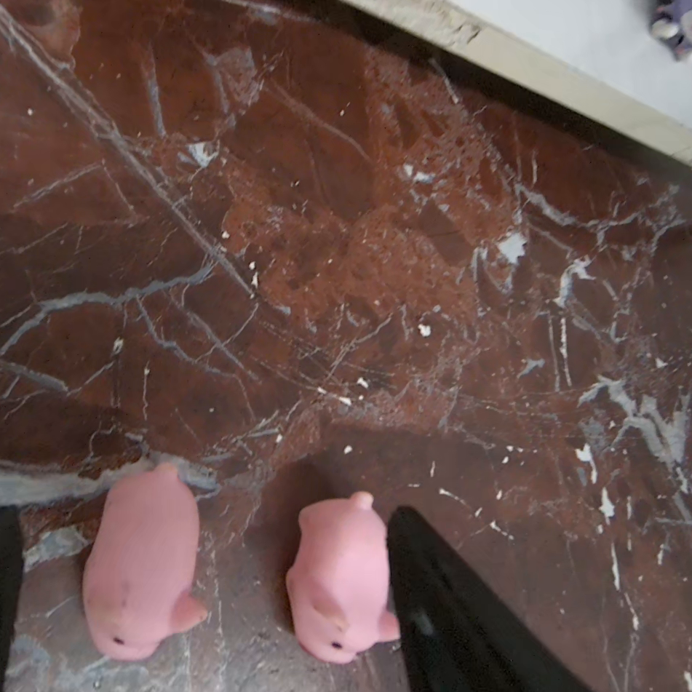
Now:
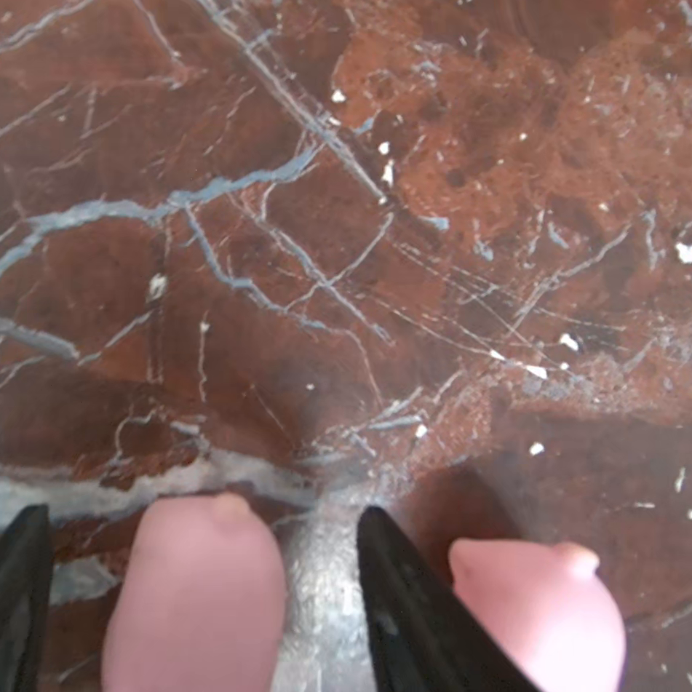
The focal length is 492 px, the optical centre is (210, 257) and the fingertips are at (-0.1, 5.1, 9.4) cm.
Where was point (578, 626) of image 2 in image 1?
[363, 540]
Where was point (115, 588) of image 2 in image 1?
[87, 547]
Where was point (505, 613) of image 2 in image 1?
[325, 536]
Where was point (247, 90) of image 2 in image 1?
[173, 229]
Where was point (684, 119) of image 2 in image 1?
[417, 254]
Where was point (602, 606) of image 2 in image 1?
[376, 524]
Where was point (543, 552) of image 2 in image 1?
[346, 500]
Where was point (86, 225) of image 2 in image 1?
[74, 307]
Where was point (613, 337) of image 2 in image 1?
[387, 379]
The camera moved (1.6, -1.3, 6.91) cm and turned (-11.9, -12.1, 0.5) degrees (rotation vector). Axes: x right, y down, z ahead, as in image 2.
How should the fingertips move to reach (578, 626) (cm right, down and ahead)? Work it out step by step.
In image 1: (363, 540)
Lens distortion: small
Corrected for the turn = (363, 540) rotated by (11.9, 12.1, -0.5) degrees = (468, 433)
Parallax in y = 433 − 626 = -193 px
Pixels from centre = 433 − 257 = 176 px
Depth = (focal length × move down − pixels from centre × move ahead) ÷ parallax = (492 × (-1.3) − 176 × 6.91) ÷ (-193) = (-639.6 − 1216.16) ÷ (-193) = -1855.76 ÷ (-193) = 9.6 cm
Right of the camera ≈ 7.2 cm
Down from the camera ≈ 6.8 cm
From the fingertips = (right, down, depth) − fingertips = (7.2, 6.8, 9.6) − (-0.1, 5.1, 9.4) = (7.3, 1.7, 0.2) cm
Between the fingers? no
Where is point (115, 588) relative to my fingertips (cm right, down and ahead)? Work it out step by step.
In image 1: (87, 547)
Lens distortion: small
Corrected for the turn = (87, 547) rotated by (11.9, 12.1, -0.5) degrees = (202, 417)
Parallax in y = 417 − 588 = -171 px
Pixels from centre = 417 − 257 = 160 px
Depth = (focal length × move down − pixels from centre × move ahead) ÷ parallax = (492 × (-1.3) − 160 × 6.91) ÷ (-171) = (-639.6 − 1105.6) ÷ (-171) = -1745.2 ÷ (-171) = 10.2 cm
Right of the camera ≈ -2.0 cm
Down from the camera ≈ 6.4 cm
From the fingertips = (right, down, depth) − fingertips = (-2.0, 6.4, 10.2) − (-0.1, 5.1, 9.4) = (-1.9, 1.3, 0.8) cm
Between the fingers? maybe
